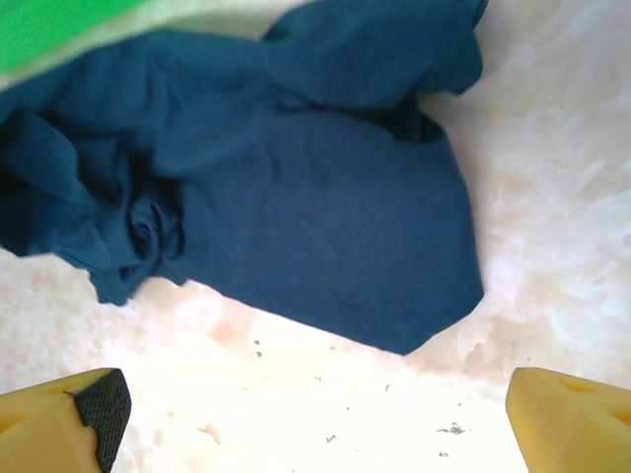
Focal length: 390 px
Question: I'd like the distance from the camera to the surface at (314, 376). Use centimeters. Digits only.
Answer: 26.3

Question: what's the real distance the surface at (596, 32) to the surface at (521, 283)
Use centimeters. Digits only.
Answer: 13.3

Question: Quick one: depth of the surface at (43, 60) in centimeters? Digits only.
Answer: 43.1

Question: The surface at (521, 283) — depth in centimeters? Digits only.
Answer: 20.7

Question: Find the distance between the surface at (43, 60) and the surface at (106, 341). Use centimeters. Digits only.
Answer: 32.4

